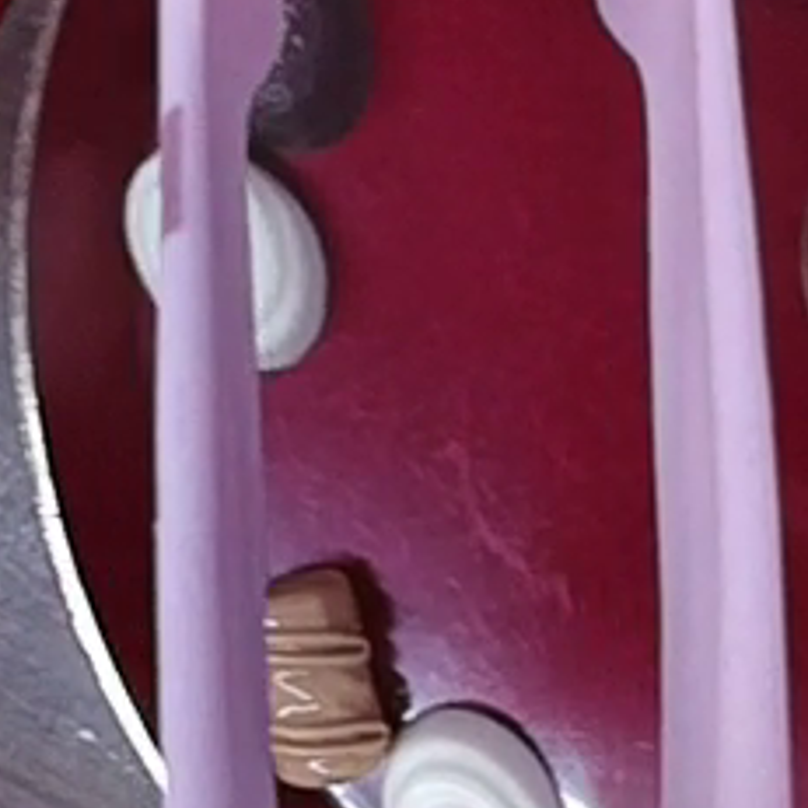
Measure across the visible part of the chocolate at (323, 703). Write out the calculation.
Physical span ≈ 3.2 cm
Edges: (293, 576), (341, 780)
Span in the image = √((341 − 293)² + (780 − 576)²) = 210 px
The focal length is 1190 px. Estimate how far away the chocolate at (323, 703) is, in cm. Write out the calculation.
Depth = focal length × physical span ÷ span in the image = 1190 × 3.2 ÷ 210 = 18.1 cm
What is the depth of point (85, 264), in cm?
17.5
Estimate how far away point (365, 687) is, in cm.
17.7
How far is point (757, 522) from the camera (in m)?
0.076
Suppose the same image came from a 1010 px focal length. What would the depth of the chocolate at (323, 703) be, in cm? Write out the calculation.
Depth = focal length × physical span ÷ span in the image = 1010 × 3.2 ÷ 210 = 15.4 cm
